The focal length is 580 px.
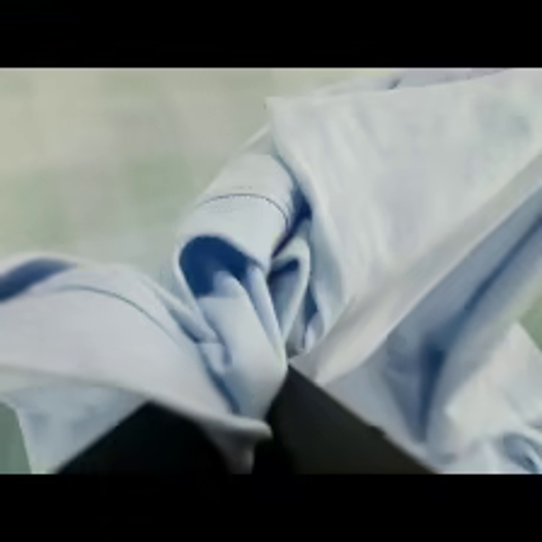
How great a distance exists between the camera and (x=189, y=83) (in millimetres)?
347

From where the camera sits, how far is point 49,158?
299 millimetres

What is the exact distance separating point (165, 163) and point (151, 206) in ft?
0.092

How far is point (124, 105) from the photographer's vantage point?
0.324m

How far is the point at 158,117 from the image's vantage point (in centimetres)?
33.3

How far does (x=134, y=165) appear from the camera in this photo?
322mm

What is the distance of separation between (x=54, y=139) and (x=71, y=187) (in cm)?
2.7

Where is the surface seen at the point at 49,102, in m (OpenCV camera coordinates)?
(-0.106, -0.093, 0.303)

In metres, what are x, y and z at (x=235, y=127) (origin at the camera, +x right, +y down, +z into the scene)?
(-0.010, -0.095, 0.358)

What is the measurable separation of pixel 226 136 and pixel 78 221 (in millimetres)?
107

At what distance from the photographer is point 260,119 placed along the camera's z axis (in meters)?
0.367

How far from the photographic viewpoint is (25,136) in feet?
0.966

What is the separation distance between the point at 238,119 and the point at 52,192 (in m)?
0.125

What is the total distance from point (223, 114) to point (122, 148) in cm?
7.1

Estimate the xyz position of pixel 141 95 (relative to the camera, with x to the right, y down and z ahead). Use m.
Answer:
(-0.063, -0.105, 0.330)

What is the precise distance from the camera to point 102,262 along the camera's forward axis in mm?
306

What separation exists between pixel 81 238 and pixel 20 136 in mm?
59

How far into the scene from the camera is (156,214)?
0.324 metres
